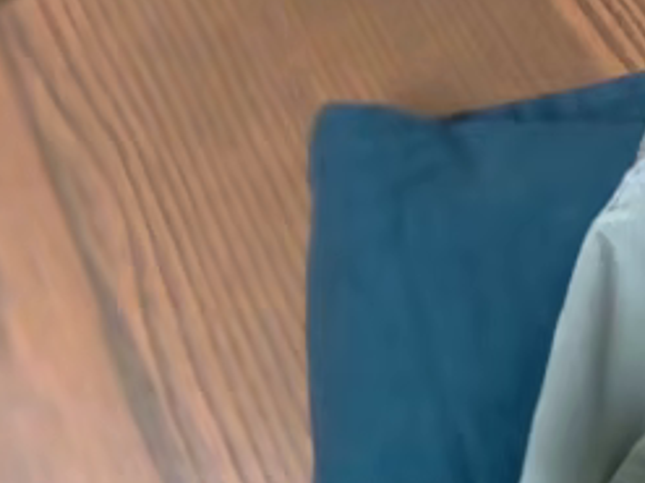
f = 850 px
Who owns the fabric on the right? Can't tell from the photo.
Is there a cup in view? No, there isn't a cup in view.
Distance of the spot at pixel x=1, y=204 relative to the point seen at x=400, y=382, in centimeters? 15.9 cm.
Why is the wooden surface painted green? The wooden surface isn't green; it's brown with visible grain.
